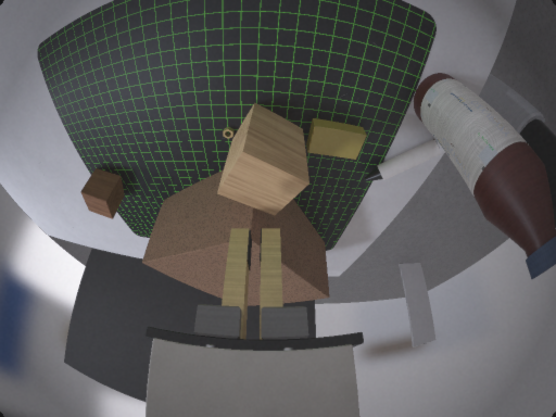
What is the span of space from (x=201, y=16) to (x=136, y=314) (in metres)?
0.884

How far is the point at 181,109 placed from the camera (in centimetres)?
17.2

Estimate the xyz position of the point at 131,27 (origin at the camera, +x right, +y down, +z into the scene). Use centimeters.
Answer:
(-12.0, -14.9, 10.1)

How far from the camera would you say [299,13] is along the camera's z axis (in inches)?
4.25

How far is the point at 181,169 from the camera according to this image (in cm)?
23.5

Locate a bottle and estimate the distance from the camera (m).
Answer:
(492, 165), 0.078 m

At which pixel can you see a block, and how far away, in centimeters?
(265, 162), 13.4 centimeters

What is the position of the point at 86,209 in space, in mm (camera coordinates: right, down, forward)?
(-383, 1, 306)

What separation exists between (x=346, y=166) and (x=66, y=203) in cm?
52.7

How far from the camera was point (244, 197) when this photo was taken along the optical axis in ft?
0.530

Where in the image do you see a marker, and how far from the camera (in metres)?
(405, 161), 0.196 metres

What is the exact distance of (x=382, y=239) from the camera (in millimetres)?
2061

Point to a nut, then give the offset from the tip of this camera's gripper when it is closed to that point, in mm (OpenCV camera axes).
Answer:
(228, 135), offset (-34, -89, 58)

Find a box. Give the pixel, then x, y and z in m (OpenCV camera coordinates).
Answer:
(205, 236), at (-0.065, 0.025, 0.184)

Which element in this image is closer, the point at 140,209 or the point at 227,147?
the point at 227,147

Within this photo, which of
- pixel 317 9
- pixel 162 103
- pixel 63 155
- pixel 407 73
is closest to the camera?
pixel 317 9

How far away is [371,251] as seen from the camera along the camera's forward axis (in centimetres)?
228.6

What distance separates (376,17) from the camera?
0.102 meters

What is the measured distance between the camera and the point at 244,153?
12.8 cm

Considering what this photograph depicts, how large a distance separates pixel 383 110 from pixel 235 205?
164 millimetres

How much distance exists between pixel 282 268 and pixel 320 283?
0.353 ft

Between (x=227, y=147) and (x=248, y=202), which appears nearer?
(x=248, y=202)
